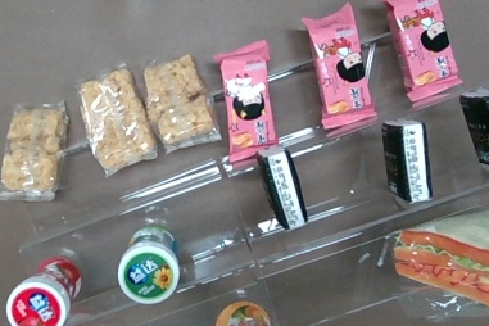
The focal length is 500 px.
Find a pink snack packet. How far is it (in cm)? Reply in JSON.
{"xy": [413, 9], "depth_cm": 51.6}
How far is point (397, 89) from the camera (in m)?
0.584
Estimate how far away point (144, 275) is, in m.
0.448
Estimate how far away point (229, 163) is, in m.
0.574
